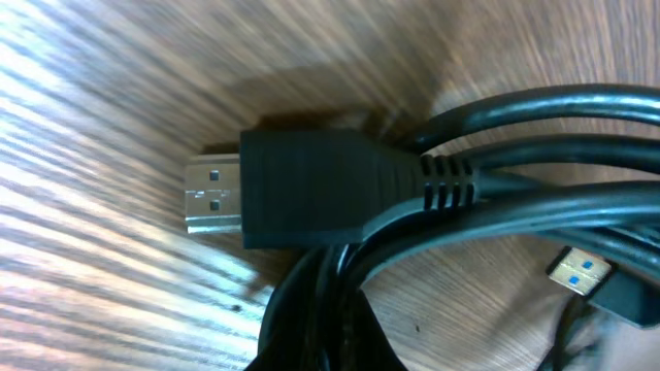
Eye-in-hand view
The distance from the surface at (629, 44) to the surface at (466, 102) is 4.6 cm.
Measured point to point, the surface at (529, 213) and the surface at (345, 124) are 4.0 cm apart.
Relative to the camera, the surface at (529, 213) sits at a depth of 6.4 cm.
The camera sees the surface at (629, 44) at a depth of 8.2 cm.
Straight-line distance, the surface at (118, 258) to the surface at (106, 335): 2.7 cm.
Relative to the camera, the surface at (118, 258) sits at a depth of 7.0 cm.
